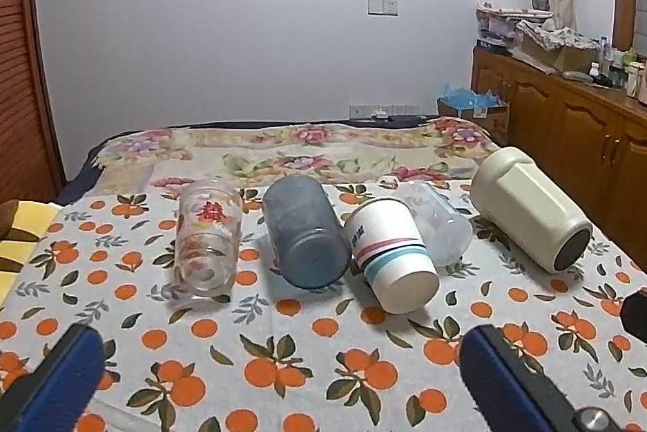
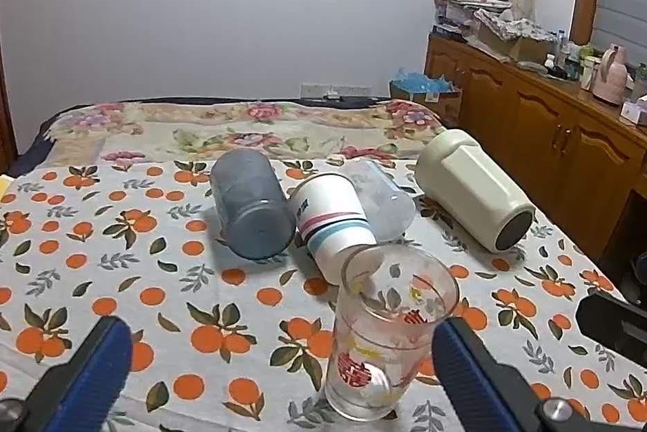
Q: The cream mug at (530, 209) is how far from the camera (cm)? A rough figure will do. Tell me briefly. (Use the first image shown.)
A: Depth: 38 centimeters.
